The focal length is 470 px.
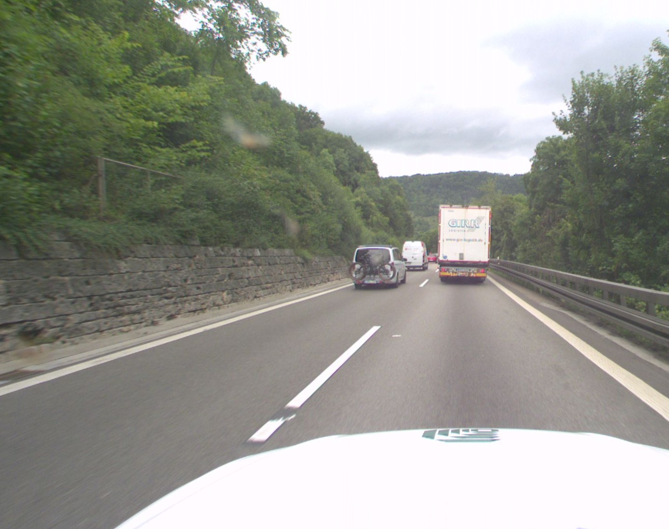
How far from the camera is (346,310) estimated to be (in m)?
12.8

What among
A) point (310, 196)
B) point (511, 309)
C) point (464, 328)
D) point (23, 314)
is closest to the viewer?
point (23, 314)

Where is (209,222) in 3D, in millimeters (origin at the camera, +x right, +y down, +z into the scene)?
(-3270, -1189, 14513)

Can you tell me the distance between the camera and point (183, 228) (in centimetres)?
1297

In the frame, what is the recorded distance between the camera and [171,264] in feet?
40.5

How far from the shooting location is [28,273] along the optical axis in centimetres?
875

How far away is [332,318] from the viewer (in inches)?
447

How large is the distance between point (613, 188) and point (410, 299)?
10.9 meters

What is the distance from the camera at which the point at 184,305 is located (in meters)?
12.3

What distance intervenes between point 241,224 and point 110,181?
4893mm

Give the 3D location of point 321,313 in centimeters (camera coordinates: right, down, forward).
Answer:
(-19, 124, 1254)

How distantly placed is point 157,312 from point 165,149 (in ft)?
16.0

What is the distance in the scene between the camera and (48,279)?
909 centimetres

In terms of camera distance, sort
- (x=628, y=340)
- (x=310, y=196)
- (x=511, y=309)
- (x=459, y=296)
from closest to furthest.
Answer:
(x=628, y=340)
(x=511, y=309)
(x=459, y=296)
(x=310, y=196)

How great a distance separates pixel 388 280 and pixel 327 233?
864 centimetres

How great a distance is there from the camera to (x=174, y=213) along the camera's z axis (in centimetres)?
1288

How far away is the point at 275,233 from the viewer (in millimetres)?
20277

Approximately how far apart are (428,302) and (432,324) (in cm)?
458

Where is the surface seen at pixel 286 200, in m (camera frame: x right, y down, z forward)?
(-1.77, -2.67, 20.77)

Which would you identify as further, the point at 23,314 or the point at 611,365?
the point at 23,314

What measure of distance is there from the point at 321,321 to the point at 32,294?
16.1 ft

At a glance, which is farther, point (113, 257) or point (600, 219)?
point (600, 219)

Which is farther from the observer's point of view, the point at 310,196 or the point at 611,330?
the point at 310,196
